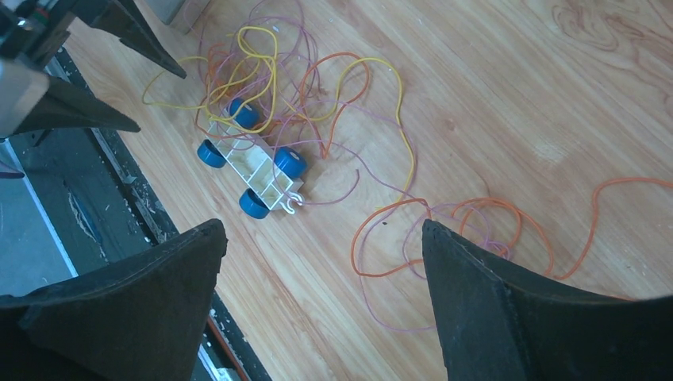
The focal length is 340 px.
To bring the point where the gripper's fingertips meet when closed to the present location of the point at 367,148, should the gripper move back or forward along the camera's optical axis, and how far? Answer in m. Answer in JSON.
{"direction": "forward", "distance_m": 0.124}

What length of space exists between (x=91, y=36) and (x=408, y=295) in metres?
0.456

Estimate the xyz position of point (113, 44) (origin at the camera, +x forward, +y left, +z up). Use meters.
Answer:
(0.387, 0.253, 0.165)

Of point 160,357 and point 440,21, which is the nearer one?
point 160,357

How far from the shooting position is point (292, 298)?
301 mm

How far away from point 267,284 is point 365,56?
0.215m

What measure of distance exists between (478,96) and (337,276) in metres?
0.176

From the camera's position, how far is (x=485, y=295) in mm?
84

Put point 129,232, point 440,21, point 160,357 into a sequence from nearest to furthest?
point 160,357 → point 440,21 → point 129,232

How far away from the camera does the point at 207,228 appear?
0.428 feet

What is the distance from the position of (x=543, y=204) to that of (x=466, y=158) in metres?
0.058

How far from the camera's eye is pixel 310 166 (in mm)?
292

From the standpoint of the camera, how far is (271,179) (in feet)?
0.932

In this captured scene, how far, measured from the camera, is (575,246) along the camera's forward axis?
0.721ft

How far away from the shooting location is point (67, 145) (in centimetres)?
41.3

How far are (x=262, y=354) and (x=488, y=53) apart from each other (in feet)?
1.028

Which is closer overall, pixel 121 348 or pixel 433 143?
pixel 121 348

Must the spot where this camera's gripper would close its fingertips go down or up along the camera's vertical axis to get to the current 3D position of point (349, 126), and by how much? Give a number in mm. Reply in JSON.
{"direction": "up", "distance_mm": 69}

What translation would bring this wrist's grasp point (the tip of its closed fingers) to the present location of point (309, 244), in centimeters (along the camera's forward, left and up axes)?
(14.4, 1.5, -3.0)

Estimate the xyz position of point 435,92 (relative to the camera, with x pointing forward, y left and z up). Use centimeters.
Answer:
(25.3, -7.6, 7.1)

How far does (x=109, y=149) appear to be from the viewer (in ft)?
1.308

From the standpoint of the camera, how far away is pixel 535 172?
0.749 ft

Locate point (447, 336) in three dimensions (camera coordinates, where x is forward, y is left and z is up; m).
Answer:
(0.113, -0.038, -0.049)

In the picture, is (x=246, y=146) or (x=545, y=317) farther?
(x=246, y=146)

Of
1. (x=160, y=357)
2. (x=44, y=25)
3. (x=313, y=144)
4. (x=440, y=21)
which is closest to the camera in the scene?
(x=160, y=357)

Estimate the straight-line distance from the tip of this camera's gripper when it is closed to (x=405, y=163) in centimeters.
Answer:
13.3

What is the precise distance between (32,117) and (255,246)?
187 millimetres
